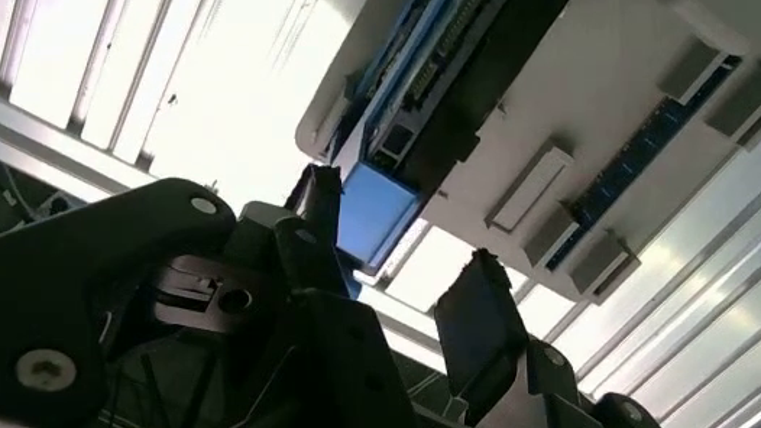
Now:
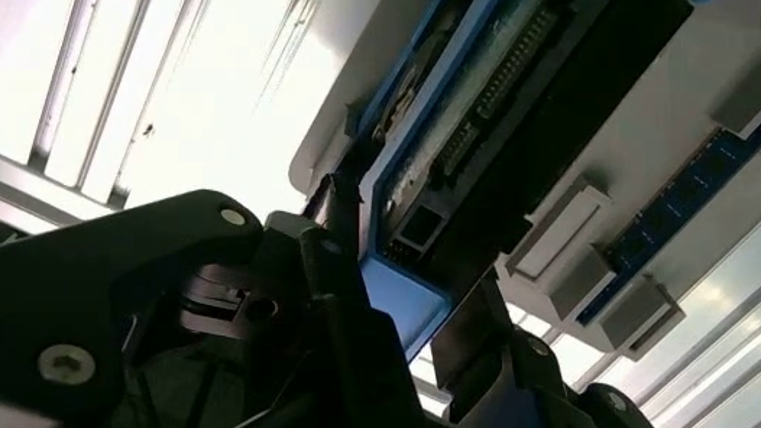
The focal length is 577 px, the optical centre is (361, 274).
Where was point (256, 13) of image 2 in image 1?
out of view
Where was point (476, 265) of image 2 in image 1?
[442, 170]
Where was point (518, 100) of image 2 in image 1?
[468, 42]
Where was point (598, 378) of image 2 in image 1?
[568, 330]
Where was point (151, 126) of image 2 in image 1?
[174, 96]
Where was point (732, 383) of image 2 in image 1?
[689, 333]
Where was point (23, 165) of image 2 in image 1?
[63, 130]
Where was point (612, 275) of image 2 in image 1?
[575, 225]
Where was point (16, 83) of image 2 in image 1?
[59, 57]
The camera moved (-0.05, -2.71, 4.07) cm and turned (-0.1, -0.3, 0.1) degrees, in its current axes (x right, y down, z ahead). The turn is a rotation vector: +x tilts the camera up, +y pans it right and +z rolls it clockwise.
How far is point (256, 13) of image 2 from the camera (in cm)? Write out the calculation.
Match in image 1: out of view, so can't triangulate
Depth by eye ≈ 24.0 cm
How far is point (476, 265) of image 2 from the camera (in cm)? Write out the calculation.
Match in image 1: (442, 170)
Lens distortion: small
Without the rotation = (442, 170) rotated by (0.1, 0.3, -0.1) degrees = (445, 169)
Shift in y = 169 − 265 = -96 px
Pixels from centre = 169 − 274 = -105 px
Depth = (focal length × move down − pixels from centre × move ahead) ÷ shift = (577 × (-2.71) − (-105) × 4.07) ÷ (-96) = (-1563.67 − (-427.35)) ÷ (-96) = -1136.32 ÷ (-96) = 11.8 cm
